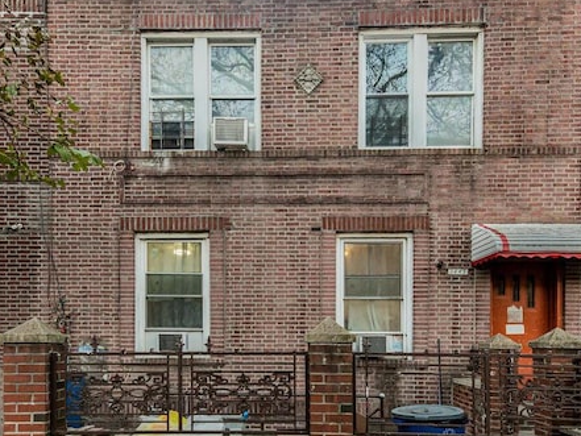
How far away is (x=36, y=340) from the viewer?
4.33m

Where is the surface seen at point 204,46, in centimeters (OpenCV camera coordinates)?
(-130, -259, 760)

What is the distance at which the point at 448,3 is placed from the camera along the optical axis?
7.51 meters

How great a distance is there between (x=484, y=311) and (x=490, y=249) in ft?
3.73

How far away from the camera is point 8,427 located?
4387 millimetres

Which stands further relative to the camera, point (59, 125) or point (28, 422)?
point (59, 125)

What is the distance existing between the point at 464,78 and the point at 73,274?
21.4ft

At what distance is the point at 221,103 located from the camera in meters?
7.72

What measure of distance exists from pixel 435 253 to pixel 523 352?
190 centimetres

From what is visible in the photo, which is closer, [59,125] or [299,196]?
[59,125]

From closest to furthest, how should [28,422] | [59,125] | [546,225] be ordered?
[28,422] < [59,125] < [546,225]

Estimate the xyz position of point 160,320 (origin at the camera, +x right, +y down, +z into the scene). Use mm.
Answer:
(-1969, 1540, 7707)

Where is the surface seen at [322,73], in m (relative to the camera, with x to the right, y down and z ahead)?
(0.47, -2.16, 7.58)

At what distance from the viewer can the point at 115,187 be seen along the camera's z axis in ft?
24.7

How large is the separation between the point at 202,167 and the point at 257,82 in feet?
5.04

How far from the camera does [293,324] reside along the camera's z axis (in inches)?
298

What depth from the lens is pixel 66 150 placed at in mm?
4940

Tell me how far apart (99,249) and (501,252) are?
558cm

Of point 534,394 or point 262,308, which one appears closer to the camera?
point 534,394

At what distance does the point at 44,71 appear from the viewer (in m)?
5.63

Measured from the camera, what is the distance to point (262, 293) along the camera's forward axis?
756 centimetres

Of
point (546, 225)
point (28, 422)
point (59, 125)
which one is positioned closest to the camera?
point (28, 422)

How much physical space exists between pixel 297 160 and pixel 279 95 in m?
1.01
